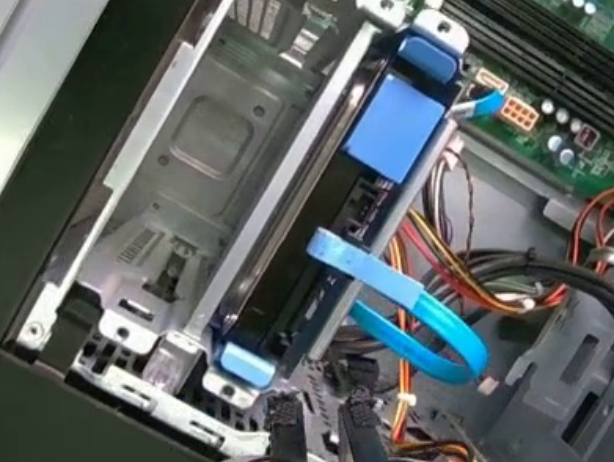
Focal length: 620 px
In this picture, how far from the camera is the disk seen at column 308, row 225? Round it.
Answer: 19 cm
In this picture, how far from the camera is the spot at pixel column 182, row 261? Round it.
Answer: 28 cm
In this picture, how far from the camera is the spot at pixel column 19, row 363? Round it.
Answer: 17 cm
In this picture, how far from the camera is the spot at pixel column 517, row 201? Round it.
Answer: 35 cm
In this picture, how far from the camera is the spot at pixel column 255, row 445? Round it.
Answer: 18 cm
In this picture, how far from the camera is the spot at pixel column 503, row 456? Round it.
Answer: 34 cm
